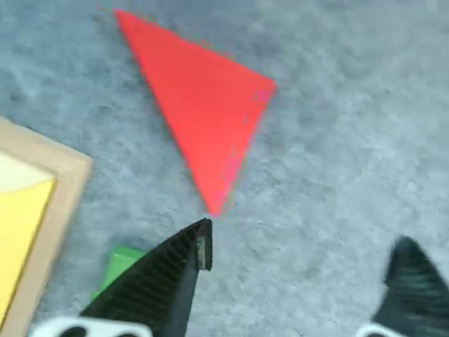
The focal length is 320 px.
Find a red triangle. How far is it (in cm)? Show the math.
Location: (200, 98)
Endpoints: (163, 114), (252, 70)
Size in the image = √((252 - 163)² + (114 - 70)²) = 99 px
True size ≈ 4.5 cm
Distance from the camera = focal length · true size / size in the image = 320 · 4.5 / 99 = 14.5 cm
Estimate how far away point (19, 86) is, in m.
0.139
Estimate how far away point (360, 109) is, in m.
0.149
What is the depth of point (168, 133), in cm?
14.8
